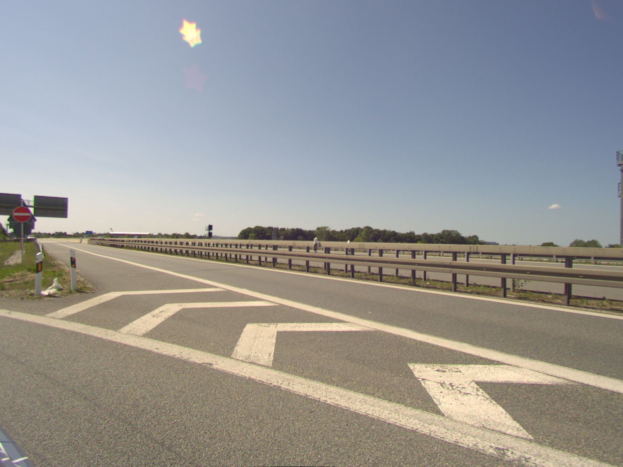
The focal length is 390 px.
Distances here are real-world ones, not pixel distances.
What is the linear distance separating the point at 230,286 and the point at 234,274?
10.9 feet

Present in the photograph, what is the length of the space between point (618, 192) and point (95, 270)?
146 feet

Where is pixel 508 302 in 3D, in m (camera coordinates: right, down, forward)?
(4.07, 1.38, 8.19)

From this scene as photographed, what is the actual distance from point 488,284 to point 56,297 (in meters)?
12.4

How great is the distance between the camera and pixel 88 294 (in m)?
9.45

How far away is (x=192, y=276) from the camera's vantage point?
43.2 feet

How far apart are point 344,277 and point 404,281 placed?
85.5 inches

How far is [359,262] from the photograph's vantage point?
42.2ft

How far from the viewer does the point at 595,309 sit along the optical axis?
7775 millimetres

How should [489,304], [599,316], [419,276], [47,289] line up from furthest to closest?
[419,276] → [47,289] → [489,304] → [599,316]

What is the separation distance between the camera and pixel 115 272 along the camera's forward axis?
572 inches

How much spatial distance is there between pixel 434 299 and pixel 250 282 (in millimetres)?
5347

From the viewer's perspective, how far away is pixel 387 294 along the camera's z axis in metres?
9.18

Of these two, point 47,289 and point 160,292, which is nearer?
point 160,292

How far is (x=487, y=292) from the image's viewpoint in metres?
10.5

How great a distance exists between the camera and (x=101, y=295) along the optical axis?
9.27 metres

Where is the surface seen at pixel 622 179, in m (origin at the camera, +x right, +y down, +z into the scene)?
(28.99, -4.90, 37.38)

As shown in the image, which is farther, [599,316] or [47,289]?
[47,289]

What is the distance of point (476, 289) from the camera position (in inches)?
422

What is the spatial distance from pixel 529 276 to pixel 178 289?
8.34m

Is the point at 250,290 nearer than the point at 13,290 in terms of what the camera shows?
Yes

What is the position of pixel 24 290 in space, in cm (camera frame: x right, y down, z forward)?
(-776, 149, 1023)

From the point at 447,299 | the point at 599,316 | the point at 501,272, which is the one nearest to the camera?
the point at 599,316
